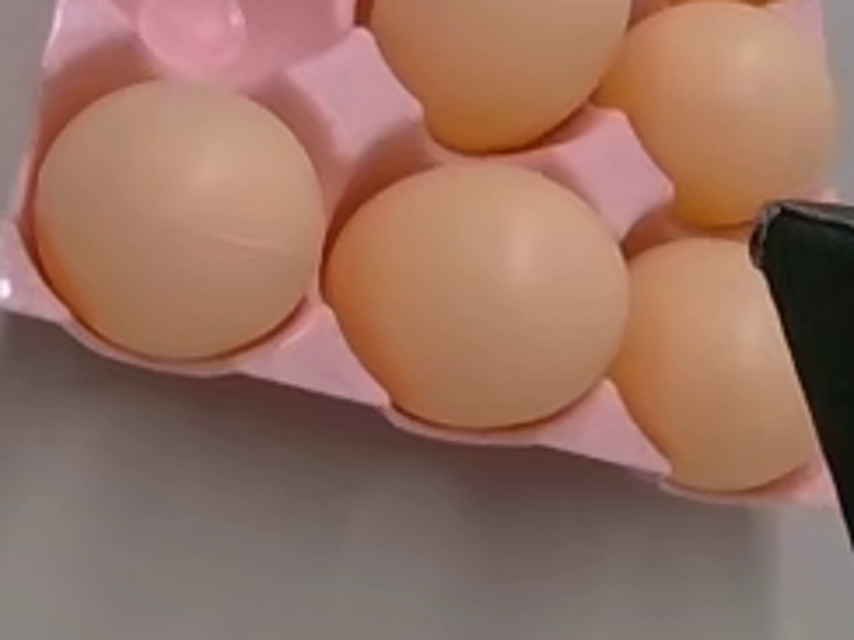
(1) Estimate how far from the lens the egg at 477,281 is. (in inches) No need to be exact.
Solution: Approx. 8 in
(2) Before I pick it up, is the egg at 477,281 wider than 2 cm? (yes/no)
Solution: Yes
